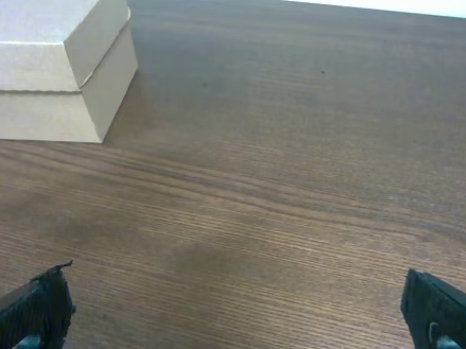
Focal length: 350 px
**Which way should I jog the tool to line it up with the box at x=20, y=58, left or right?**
I'd say left.

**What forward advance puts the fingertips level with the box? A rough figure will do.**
Approximately 196 millimetres.

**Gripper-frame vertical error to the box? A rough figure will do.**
Should be 35 millimetres up.

